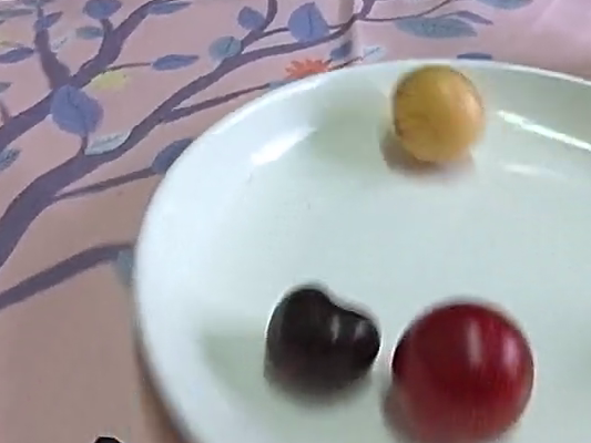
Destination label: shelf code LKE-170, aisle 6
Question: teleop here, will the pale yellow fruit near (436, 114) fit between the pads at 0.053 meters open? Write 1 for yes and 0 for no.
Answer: 1

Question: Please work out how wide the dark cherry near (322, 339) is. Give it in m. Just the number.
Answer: 0.032

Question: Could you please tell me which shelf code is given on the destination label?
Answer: LKE-170

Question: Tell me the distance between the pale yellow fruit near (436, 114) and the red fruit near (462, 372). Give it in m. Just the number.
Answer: 0.134

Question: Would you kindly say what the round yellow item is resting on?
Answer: A white plate

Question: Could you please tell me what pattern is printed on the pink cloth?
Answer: Branches with leaves

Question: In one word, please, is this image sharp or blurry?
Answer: Blurry

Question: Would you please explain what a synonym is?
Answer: A synonym is a word that has the same or nearly the same meaning as another word.

